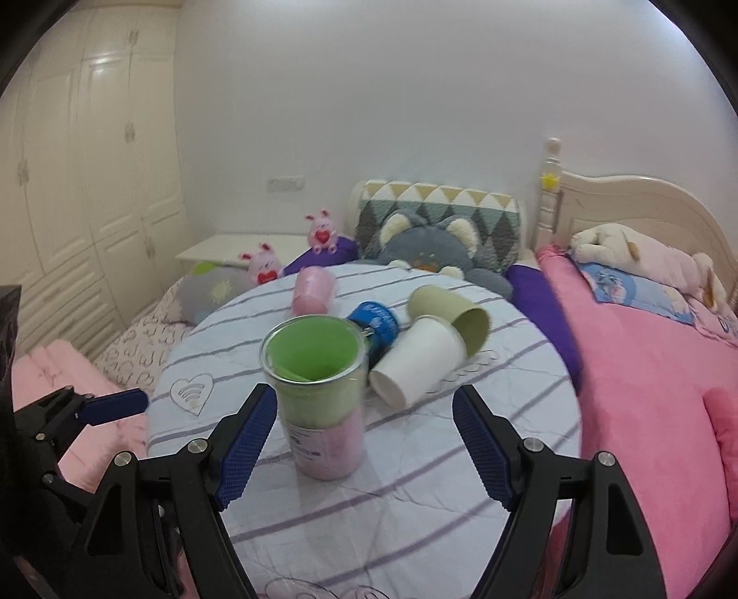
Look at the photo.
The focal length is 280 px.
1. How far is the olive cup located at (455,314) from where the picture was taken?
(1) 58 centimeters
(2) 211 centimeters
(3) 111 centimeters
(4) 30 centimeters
(4) 30 centimeters
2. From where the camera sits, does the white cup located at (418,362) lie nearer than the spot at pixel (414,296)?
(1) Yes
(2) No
(1) Yes
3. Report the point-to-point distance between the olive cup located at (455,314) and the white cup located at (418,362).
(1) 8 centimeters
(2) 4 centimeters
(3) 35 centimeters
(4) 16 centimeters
(1) 8 centimeters
